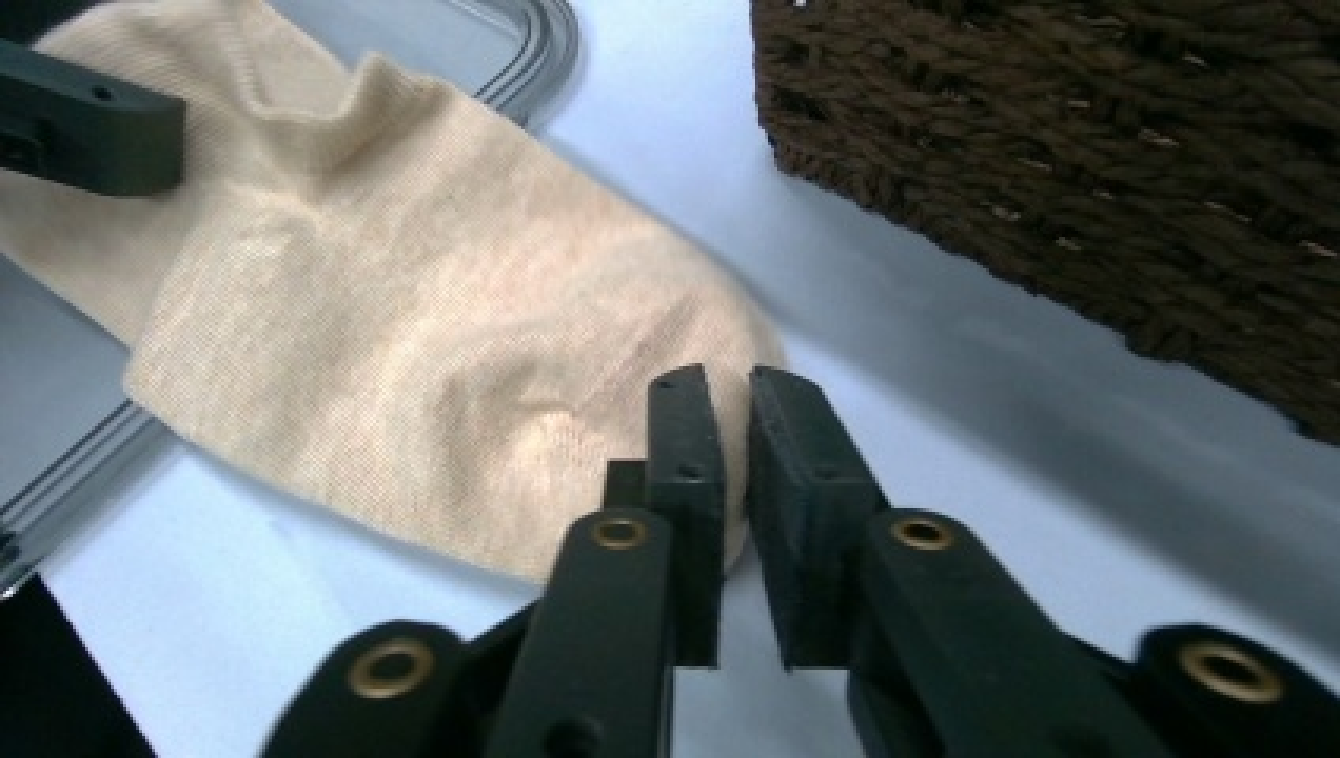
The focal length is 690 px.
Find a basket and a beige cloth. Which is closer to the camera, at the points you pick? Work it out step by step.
Basket: at (1095, 140), depth ≈ 9.8 cm
Beige cloth: at (402, 307), depth ≈ 12.3 cm
Comparison: 9.8 < 12.3
Closer to the camera: basket
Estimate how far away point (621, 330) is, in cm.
10.5
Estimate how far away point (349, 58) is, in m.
0.18
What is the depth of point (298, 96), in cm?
16.0
